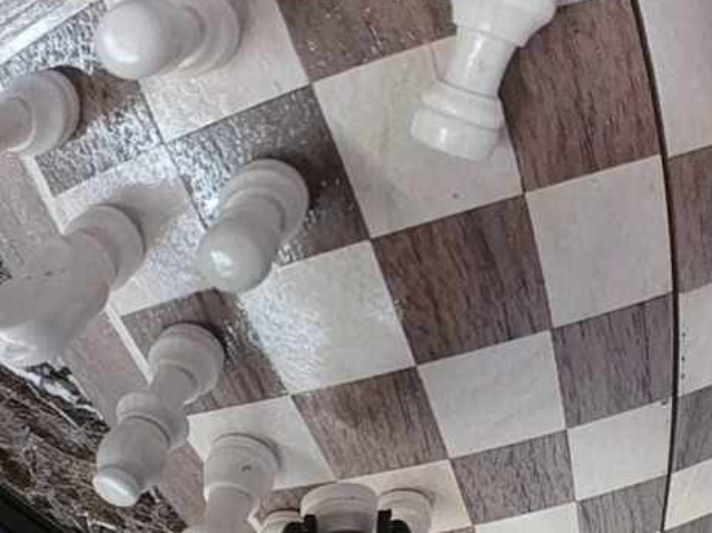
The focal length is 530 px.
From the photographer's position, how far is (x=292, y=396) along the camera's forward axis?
4.59 inches

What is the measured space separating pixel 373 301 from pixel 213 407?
4.9 centimetres

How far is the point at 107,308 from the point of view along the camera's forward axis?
0.360ft

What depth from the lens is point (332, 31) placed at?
82mm

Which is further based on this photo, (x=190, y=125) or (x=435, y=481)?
(x=435, y=481)

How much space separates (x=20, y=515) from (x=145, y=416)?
0.189 metres

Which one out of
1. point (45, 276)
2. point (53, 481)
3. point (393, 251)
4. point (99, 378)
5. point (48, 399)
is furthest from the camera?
point (53, 481)

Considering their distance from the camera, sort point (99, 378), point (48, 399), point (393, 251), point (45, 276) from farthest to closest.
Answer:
1. point (48, 399)
2. point (99, 378)
3. point (393, 251)
4. point (45, 276)

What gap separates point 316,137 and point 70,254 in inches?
1.87

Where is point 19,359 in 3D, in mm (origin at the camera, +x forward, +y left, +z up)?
(69, 52, -14)

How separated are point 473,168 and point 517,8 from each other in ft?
0.103

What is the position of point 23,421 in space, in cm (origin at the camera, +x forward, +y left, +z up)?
(16.6, 12.5, -5.8)

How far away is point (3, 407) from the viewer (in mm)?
164

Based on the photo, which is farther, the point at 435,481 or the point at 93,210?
the point at 435,481

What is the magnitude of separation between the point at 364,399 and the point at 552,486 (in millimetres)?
59

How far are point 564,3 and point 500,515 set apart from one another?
0.126m

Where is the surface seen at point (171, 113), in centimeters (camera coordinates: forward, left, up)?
(8.9, 3.3, 2.8)

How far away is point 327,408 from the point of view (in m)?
0.118

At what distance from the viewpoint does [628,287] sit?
99 millimetres

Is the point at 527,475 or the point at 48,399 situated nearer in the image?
the point at 527,475

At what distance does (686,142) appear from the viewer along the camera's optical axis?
0.085 m

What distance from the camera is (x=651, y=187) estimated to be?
9.0cm

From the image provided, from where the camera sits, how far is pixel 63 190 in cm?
9.7
